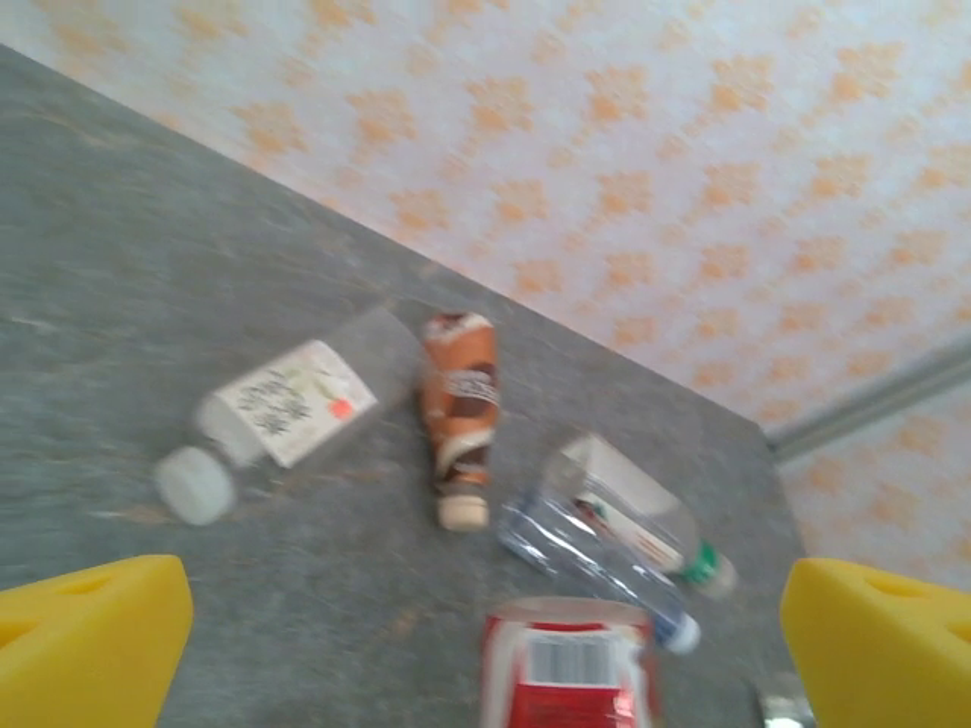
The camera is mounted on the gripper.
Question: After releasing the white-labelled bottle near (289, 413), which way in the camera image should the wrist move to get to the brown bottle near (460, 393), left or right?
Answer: Right.

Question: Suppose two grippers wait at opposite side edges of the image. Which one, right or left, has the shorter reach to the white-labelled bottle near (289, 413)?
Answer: Left.

